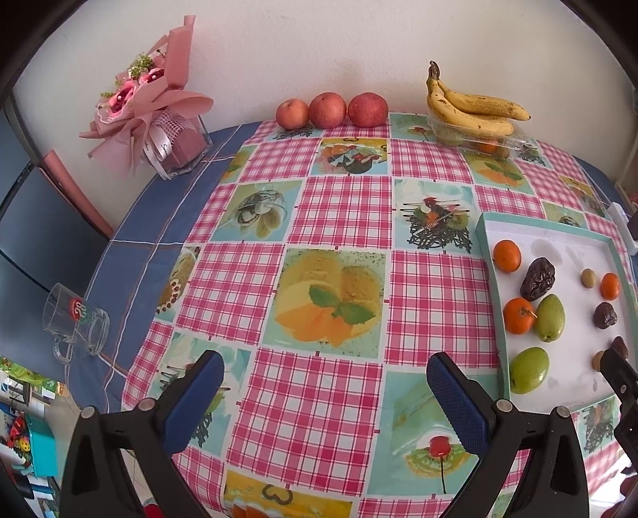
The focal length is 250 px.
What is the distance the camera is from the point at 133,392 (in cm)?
21.6

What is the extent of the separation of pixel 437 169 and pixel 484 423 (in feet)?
1.143

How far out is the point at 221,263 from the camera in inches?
11.57

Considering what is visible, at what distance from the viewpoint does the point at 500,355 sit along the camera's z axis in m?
0.173

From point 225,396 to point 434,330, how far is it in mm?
212

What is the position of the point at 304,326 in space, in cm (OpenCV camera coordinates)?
(-1.8, 4.5, 23.7)

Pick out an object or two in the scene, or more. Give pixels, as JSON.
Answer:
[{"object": "pink bouquet", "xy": [149, 99]}, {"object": "glass mug", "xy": [75, 323]}]

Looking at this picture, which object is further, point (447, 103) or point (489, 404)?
point (447, 103)

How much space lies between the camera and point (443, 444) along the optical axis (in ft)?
0.516

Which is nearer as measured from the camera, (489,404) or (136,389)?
(489,404)

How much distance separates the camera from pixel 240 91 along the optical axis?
1.409 feet

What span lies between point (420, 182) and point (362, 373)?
25.7cm

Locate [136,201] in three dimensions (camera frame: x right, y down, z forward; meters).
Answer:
(-0.454, -0.193, 0.446)

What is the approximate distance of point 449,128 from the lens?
0.968 ft

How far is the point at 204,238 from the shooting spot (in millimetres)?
323

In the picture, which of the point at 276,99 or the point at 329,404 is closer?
the point at 329,404

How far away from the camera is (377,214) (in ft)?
0.952

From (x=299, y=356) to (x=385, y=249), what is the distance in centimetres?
14.6
